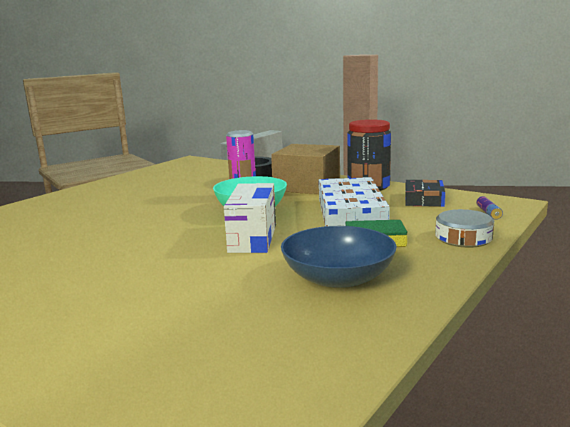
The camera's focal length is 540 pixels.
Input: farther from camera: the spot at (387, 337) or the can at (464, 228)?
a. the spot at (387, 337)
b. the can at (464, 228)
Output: b.
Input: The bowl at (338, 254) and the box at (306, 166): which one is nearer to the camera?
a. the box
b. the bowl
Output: b.
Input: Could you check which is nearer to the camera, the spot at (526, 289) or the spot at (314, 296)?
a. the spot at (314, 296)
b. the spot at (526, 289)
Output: a.
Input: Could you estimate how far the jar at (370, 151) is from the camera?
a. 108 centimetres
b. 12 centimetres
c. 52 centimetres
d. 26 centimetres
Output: a.
